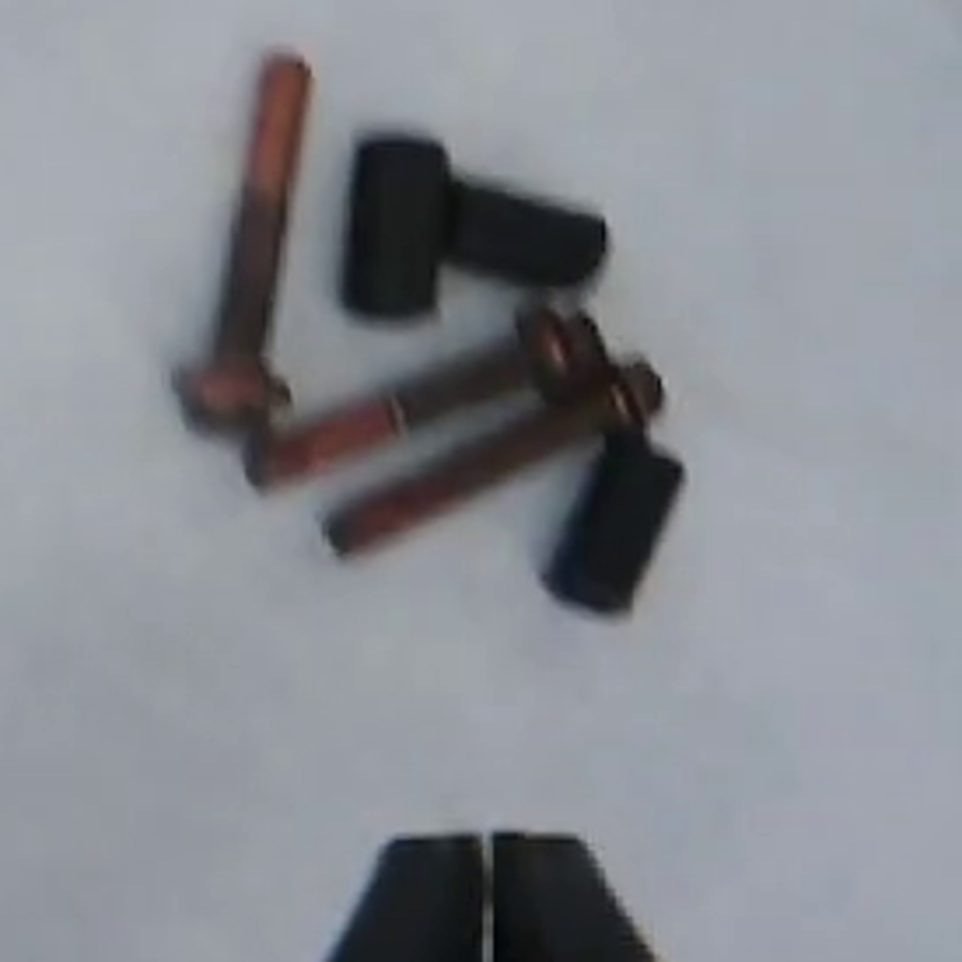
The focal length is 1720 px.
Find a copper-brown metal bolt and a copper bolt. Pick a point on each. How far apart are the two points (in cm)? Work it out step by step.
Copper-brown metal bolt: pixel (624, 404), depth ~ 31.6 cm
Copper bolt: pixel (554, 351), depth ~ 31.2 cm
Gap in the image plane ~ 1.6 cm
Depth gap = 31.6 - 31.2 = 0.4 cm
Straight-line distance = sqrt(gap in the image plane**2 + depth gap**2) = sqrt(1.6**2 + 0.4**2) = 1.6 cm
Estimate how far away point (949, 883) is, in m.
0.375
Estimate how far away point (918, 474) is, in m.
0.374
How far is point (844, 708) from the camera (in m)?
0.362
